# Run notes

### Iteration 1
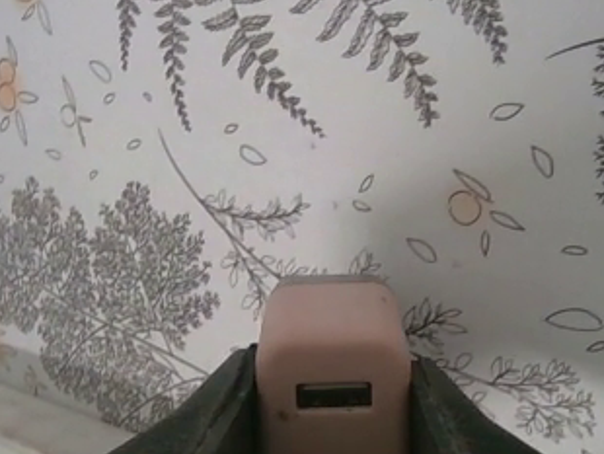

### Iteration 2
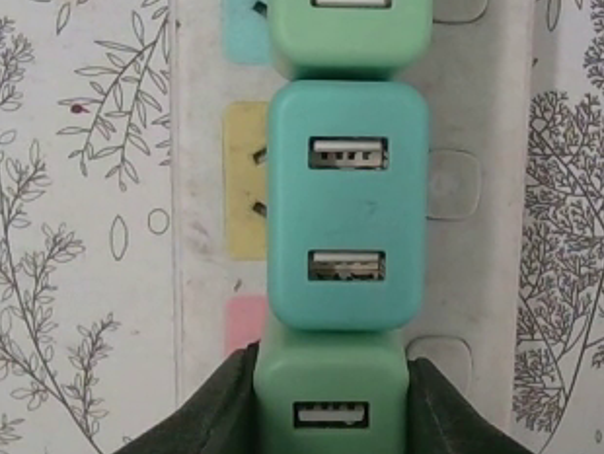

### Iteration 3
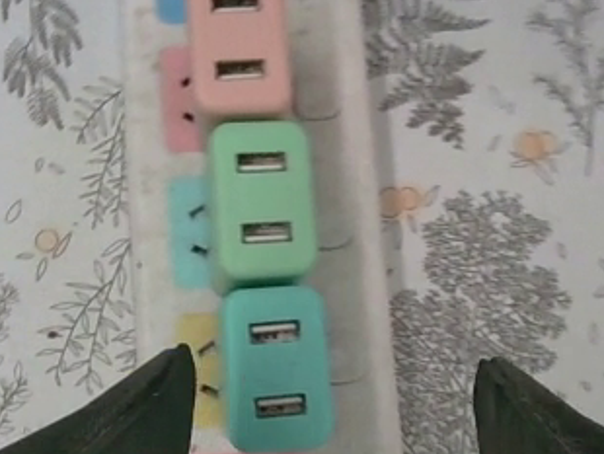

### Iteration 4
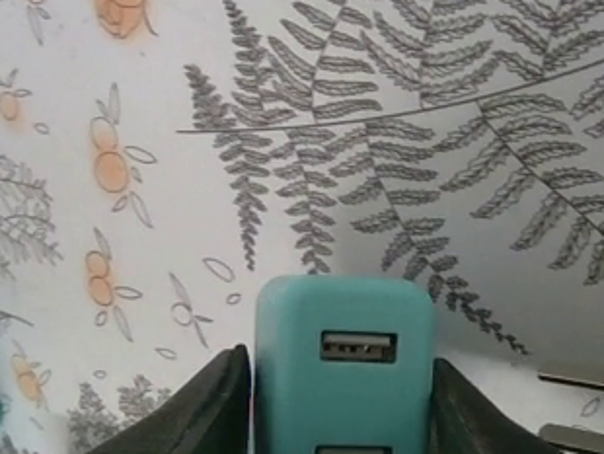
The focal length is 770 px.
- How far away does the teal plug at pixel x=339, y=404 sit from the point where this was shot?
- I'd estimate 128 mm.
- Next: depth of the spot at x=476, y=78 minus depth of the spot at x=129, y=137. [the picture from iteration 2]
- About -33 mm.
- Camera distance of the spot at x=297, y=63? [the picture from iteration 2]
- The spot at x=297, y=63 sits about 123 mm away.
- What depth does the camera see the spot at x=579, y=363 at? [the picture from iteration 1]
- 149 mm or so.
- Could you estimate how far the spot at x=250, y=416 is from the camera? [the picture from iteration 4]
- 143 mm from the camera.
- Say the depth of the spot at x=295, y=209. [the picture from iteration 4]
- Maybe 173 mm.
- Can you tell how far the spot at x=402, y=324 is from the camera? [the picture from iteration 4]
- 128 mm.
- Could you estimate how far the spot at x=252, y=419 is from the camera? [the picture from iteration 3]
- The camera is 181 mm from the spot at x=252, y=419.
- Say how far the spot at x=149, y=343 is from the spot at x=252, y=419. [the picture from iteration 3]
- It's about 57 mm.
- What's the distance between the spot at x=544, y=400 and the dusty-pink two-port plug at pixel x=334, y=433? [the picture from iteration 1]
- Straight line: 54 mm.
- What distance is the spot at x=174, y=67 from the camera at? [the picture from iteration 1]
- Looks like 205 mm.
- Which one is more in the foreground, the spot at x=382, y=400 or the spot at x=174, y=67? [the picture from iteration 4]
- The spot at x=382, y=400 is nearer.
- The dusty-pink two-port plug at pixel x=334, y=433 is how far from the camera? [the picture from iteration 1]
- It's 126 mm away.
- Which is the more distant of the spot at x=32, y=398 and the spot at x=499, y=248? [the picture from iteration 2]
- The spot at x=32, y=398 is further.
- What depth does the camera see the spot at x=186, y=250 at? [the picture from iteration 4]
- Estimated at 197 mm.
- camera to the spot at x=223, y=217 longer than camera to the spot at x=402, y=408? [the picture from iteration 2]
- yes
